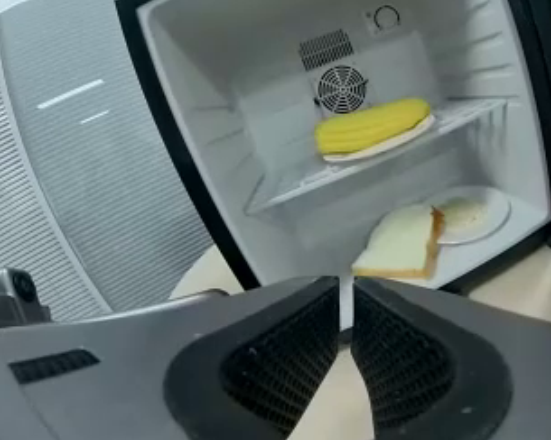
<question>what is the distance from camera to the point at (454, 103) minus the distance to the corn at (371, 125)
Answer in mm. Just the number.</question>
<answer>46</answer>
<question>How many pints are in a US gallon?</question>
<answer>8 pints</answer>
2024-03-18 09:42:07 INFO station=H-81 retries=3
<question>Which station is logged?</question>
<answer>H-81</answer>
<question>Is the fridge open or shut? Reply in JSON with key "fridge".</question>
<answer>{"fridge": "open"}</answer>
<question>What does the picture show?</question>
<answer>A gripper faces a small open fridge holding a yellow corn cob on a shelf, with a slice of bread and a white plate below.</answer>
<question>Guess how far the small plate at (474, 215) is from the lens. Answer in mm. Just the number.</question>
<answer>324</answer>
